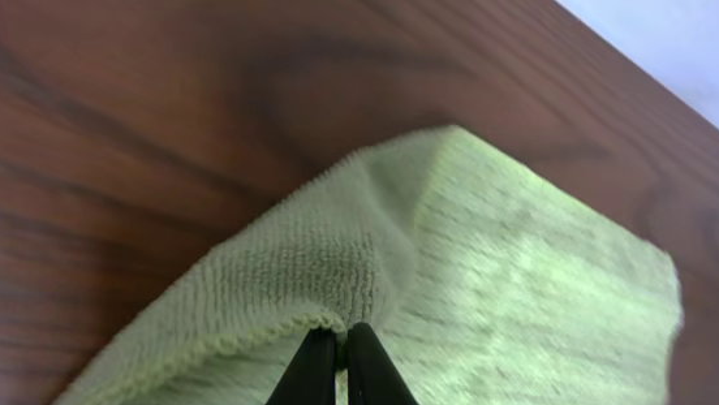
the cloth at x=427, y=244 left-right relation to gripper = right
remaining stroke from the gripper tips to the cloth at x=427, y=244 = 0.062 meters
